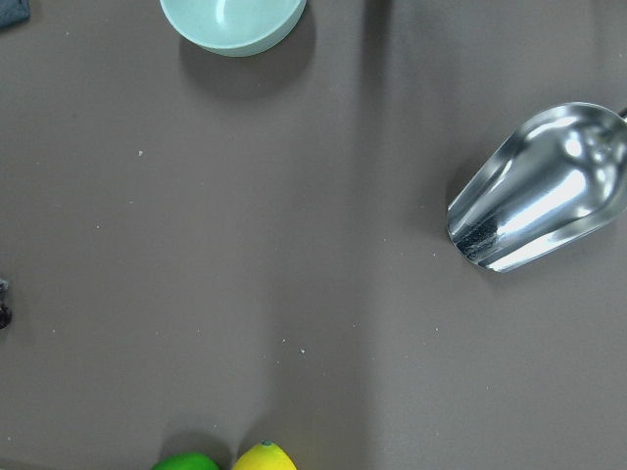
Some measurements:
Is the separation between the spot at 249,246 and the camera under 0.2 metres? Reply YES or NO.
NO.
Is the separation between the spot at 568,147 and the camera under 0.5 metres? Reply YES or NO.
YES.
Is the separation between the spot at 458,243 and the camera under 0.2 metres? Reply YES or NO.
NO.
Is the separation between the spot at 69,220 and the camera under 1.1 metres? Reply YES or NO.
YES.
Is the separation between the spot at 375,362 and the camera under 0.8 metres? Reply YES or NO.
YES.
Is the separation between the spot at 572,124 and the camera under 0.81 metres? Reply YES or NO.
YES.
